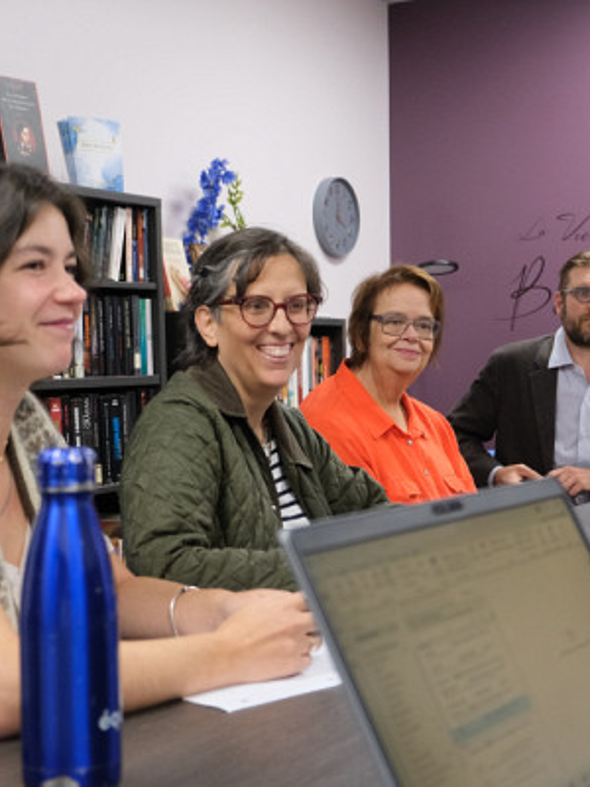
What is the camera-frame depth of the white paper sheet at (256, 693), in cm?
111.3
